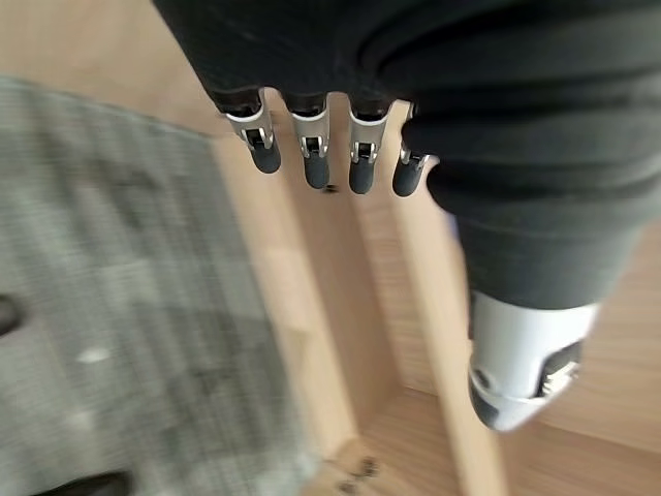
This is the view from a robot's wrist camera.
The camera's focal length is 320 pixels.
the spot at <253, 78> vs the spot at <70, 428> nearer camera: The spot at <253, 78>
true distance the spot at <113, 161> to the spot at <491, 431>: 80.7 centimetres
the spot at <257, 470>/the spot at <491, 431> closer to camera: The spot at <491, 431>
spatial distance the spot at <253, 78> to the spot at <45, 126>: 63.7 centimetres
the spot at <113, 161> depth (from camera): 56.4 centimetres
